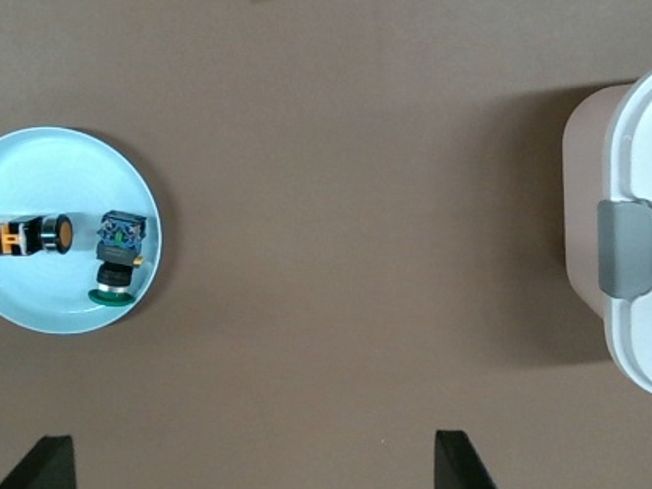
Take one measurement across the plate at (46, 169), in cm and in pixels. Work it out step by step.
Actual size ≈ 18.3 cm
Edges: (54, 128), (54, 332)
Size in the image = 332 − 128 = 204 px
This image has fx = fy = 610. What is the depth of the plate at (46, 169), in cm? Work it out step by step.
Distance = focal length × actual size ÷ size in the image = 610 × 18.3 ÷ 204 = 54.7 cm
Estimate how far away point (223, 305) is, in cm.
55.9
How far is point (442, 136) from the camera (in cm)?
52.7
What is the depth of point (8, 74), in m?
0.52
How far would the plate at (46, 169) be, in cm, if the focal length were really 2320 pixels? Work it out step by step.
Distance = focal length × actual size ÷ size in the image = 2320 × 18.3 ÷ 204 = 208.1 cm
